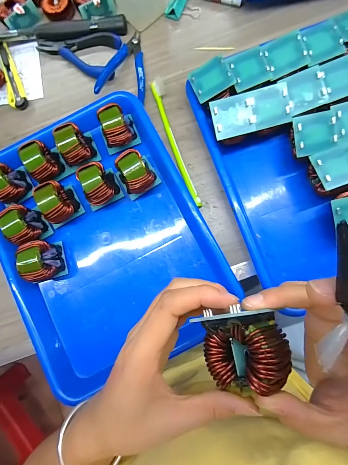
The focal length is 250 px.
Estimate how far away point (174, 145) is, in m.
0.33
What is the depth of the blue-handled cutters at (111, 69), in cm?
35.0
